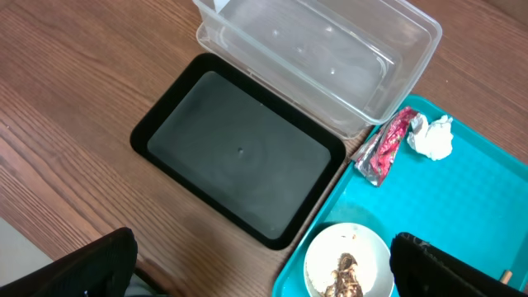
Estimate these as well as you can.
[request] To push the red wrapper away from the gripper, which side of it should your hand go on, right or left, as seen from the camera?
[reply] left
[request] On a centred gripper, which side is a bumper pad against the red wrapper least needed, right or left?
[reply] left
